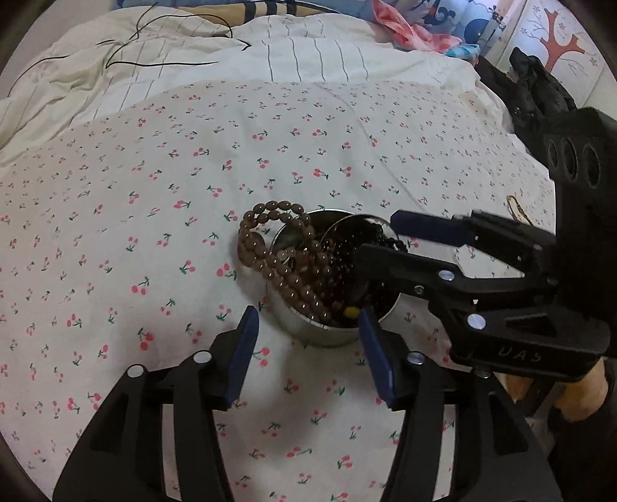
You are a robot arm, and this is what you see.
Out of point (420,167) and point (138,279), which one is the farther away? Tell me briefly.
Of point (420,167) and point (138,279), the camera is farther from point (420,167).
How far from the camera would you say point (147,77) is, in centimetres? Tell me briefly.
Point (147,77) has a depth from the camera of 30.0 cm.
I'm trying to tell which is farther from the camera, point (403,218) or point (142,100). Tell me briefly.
Looking at point (403,218) and point (142,100), the one further back is point (142,100).
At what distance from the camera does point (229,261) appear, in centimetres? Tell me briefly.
Looking through the camera, point (229,261) is about 18.2 cm away.
